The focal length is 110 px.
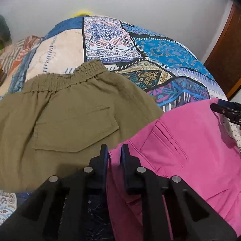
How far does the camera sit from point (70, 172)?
107 millimetres

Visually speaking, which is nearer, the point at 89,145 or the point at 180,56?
the point at 89,145

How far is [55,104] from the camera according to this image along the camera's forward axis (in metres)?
0.15

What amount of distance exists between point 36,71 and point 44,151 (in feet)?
0.71

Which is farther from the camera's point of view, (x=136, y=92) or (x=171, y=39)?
(x=171, y=39)

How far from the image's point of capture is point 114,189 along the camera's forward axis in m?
0.10

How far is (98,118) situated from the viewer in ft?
0.48

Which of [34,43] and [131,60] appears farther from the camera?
[34,43]

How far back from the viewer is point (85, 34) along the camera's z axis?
0.28 metres

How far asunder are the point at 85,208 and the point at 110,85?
15.8cm

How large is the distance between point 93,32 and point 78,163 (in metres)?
0.39

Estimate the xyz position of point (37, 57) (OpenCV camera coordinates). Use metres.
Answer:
(-0.232, -0.179, 0.222)

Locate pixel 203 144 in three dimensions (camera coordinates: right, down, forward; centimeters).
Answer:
(11.2, 3.3, 12.2)

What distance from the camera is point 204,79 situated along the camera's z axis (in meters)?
0.22

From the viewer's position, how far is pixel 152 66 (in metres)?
0.21

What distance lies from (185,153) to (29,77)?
33.1 cm

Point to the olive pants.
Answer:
(55,118)

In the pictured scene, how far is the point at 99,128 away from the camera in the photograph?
13.9 cm

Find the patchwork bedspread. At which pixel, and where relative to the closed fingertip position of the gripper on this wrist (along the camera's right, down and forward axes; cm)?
(161, 54), offset (12.9, -22.9, 15.0)
